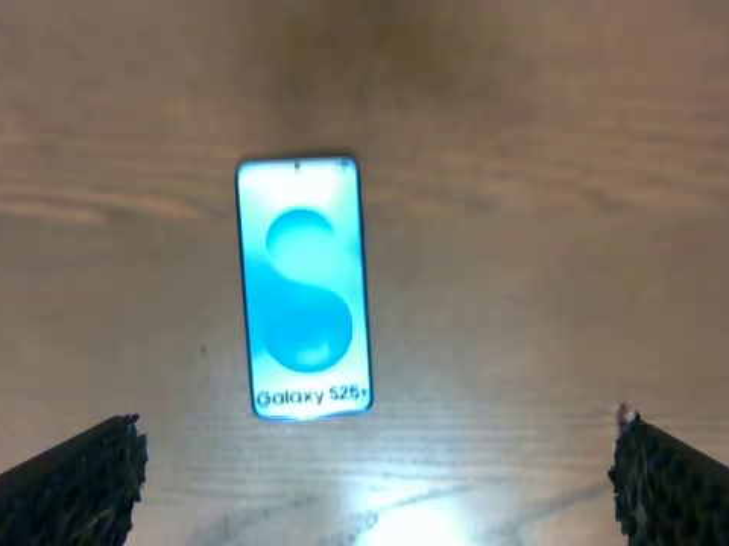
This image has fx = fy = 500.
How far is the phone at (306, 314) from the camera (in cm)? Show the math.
Actual span ≈ 16.1 cm
Edge pixels: (295, 158), (314, 418)
Span in pixels = √((314 − 295)² + (418 − 158)²) = 261 px
Depth = focal length × actual span ÷ span in pixels = 500 × 16.1 ÷ 261 = 30.8 cm
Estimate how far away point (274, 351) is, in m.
0.30
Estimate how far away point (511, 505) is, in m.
0.33
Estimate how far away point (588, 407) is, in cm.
33.1
